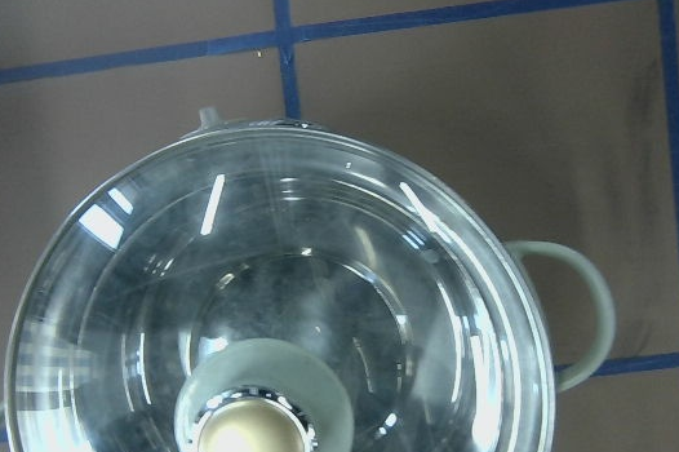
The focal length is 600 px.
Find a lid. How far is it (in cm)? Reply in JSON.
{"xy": [274, 324], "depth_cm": 35.3}
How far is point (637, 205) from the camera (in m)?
0.389
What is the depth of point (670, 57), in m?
0.382
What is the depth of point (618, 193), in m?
0.389
